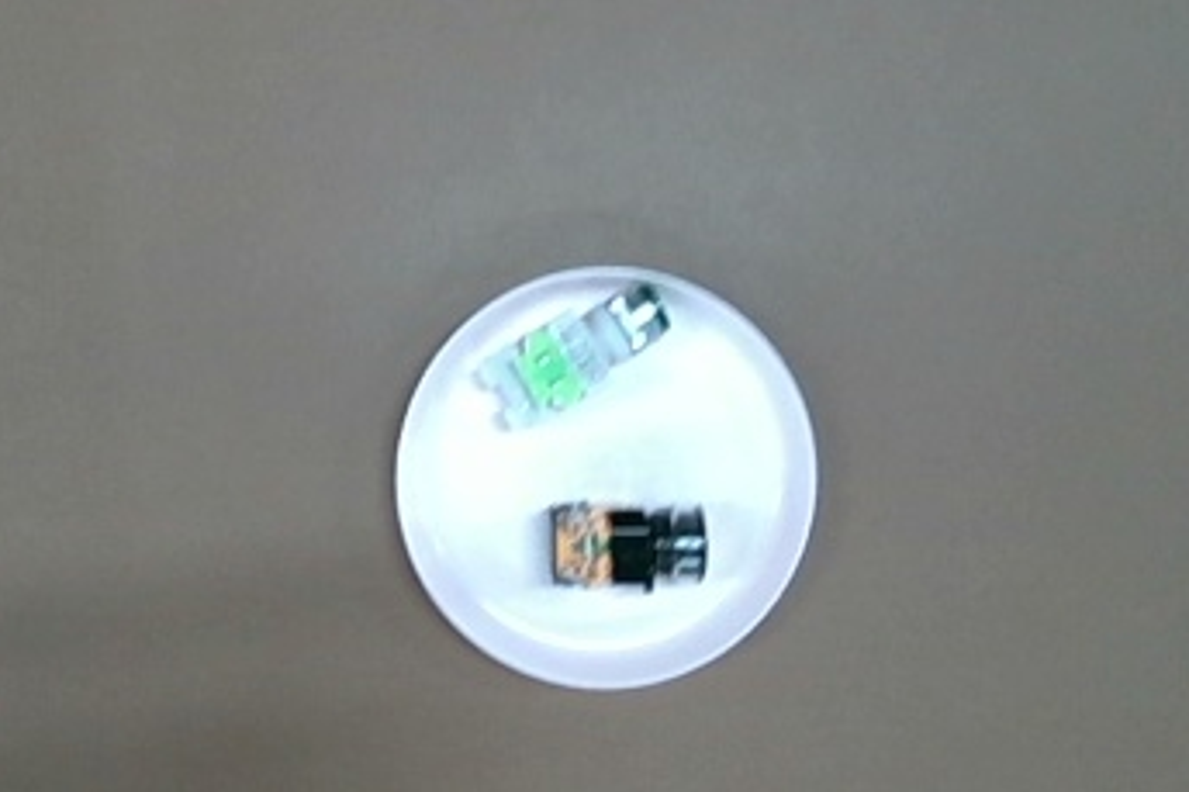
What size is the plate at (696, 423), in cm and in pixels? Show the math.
Real span ~ 18.5 cm
Opposite edges: (604, 268), (604, 686)
Span in pixels = 686 - 268 = 418 px
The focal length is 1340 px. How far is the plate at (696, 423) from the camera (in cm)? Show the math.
Distance = focal length * real span / span in pixels = 1340 * 18.5 / 418 = 59.3 cm
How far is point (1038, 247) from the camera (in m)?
0.601
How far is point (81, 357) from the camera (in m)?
0.607
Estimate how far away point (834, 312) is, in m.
0.603
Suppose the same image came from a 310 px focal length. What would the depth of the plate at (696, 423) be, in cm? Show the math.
Distance = focal length * real span / span in pixels = 310 * 18.5 / 418 = 13.7 cm
